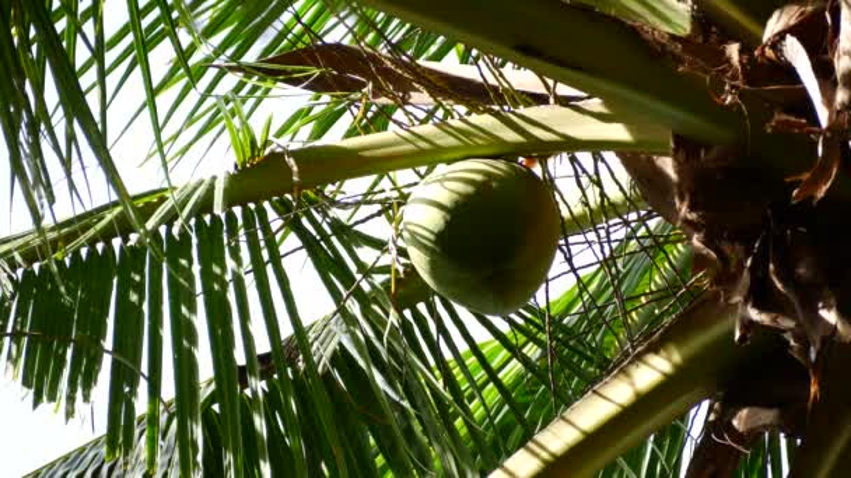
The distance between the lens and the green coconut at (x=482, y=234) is 8 ft.
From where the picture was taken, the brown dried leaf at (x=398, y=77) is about 10 ft away.
